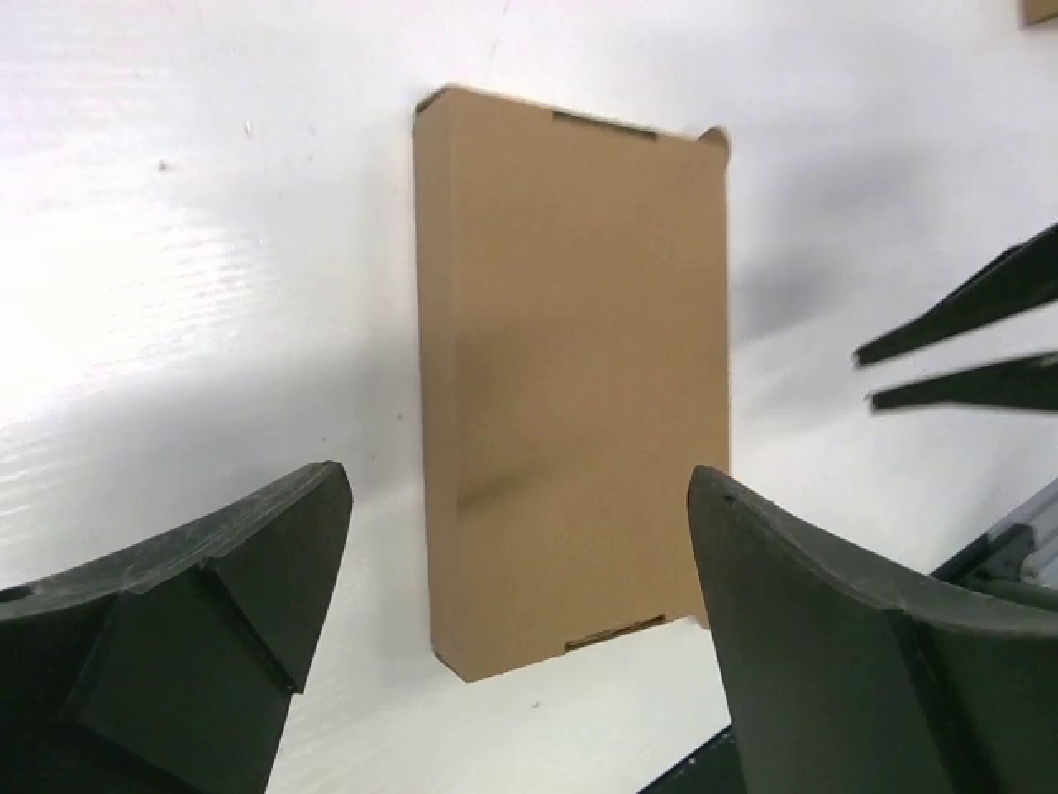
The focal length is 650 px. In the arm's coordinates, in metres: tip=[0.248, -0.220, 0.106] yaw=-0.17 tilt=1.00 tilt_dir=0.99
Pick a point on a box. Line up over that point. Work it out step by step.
Box: at (571, 232)
Where the gripper would land: (381, 445)
Error right in the picture: about 0.060 m
Error up in the picture: about 0.078 m
Picture right, in the arm's axes = (cos(yaw), sin(yaw)) = (cos(-0.17), sin(-0.17)) = (0.986, -0.169)
Picture up, in the arm's axes = (-sin(yaw), cos(yaw)) = (0.169, 0.986)
Move = error right * picture right + error up * picture up = 0.060 * (0.986, -0.169) + 0.078 * (0.169, 0.986) = (0.072, 0.067) m
Target = tip + move = (0.248, -0.220) + (0.072, 0.067) = (0.320, -0.153) m
Distance to move = sqrt(0.072^2 + 0.067^2) = 0.098 m
Lined up before the move (within 0.02 m)? 0.098 >= 0.02, so no
